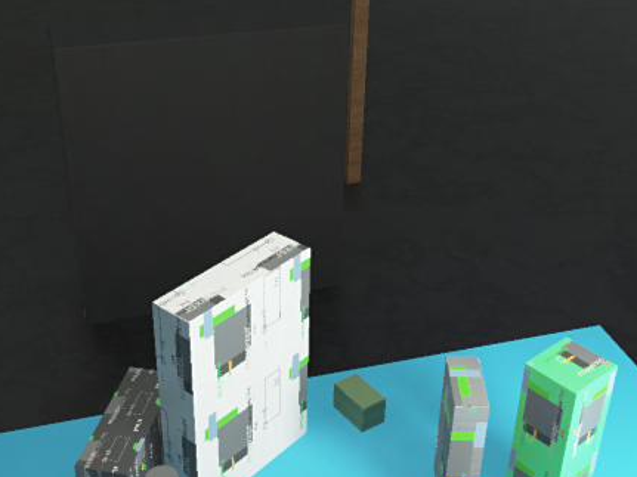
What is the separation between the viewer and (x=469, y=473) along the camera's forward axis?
1.165 m

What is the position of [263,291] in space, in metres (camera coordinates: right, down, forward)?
(-0.061, 0.059, 1.141)

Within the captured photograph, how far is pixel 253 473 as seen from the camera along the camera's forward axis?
1.262 m

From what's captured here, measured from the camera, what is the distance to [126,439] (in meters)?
1.167

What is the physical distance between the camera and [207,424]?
1.146 meters

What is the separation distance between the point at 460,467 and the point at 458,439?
4.3 centimetres

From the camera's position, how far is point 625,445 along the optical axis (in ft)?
4.345

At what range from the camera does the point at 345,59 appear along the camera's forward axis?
8.561 ft

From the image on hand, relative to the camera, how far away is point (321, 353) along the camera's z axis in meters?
2.698

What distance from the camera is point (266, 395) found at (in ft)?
4.010

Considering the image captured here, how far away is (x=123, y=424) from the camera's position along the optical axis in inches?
46.77

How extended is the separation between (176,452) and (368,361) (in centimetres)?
153.0

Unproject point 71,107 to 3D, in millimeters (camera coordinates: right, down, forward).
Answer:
(-588, -313, 2455)

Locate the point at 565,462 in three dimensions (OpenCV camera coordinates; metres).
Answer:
(0.275, 0.250, 1.138)
